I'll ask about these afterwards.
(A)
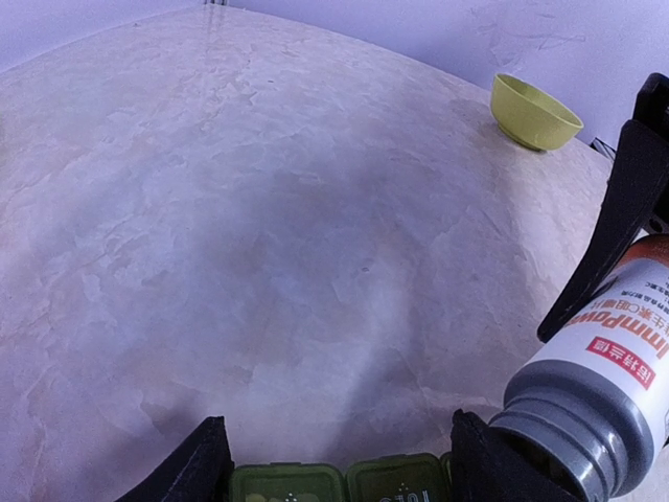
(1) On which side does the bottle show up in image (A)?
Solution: Right.
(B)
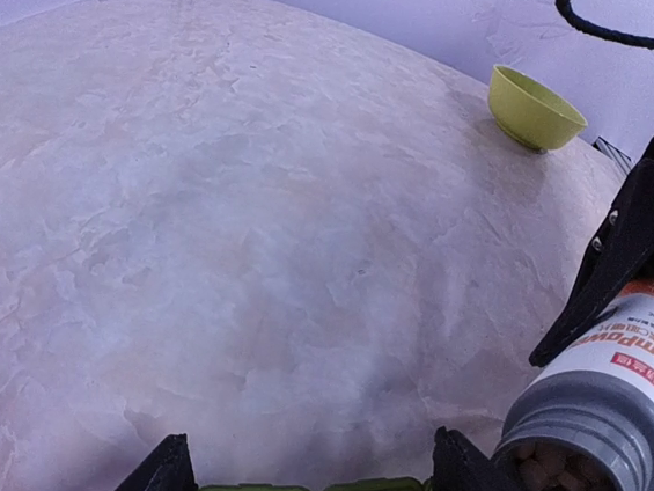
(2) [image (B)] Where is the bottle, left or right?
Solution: Right.
